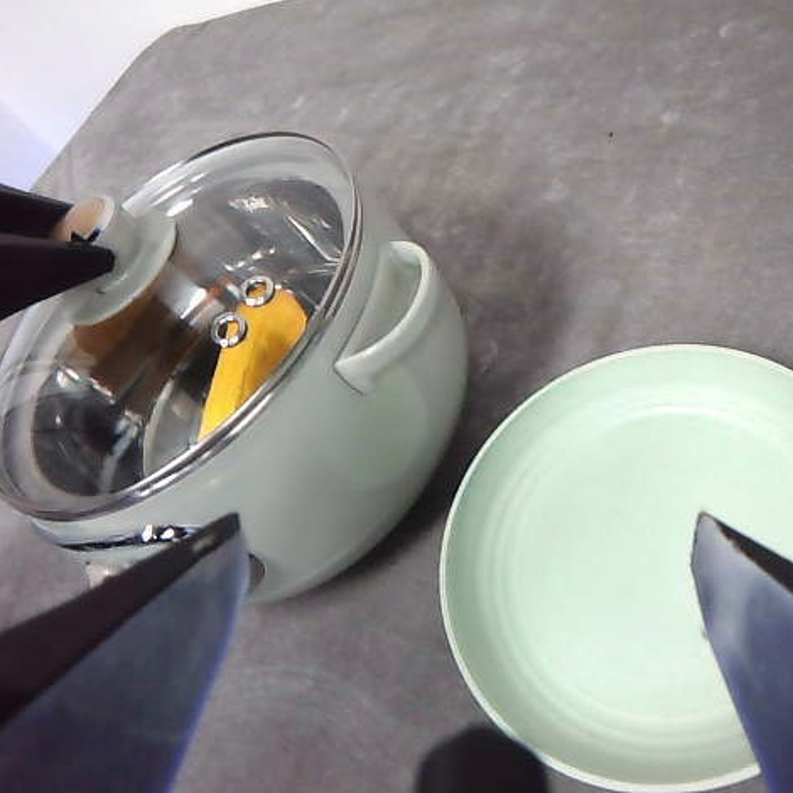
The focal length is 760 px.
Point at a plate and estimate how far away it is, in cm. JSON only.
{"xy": [677, 559], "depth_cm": 34.1}
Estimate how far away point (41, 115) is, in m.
1.25
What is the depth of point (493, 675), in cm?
34.0
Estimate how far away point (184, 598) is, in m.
0.10
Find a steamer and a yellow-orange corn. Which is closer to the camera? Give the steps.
Steamer: pixel (375, 422), depth ~ 36.0 cm
Yellow-orange corn: pixel (252, 363), depth ~ 42.1 cm
Comparison: 36.0 < 42.1
Closer: steamer
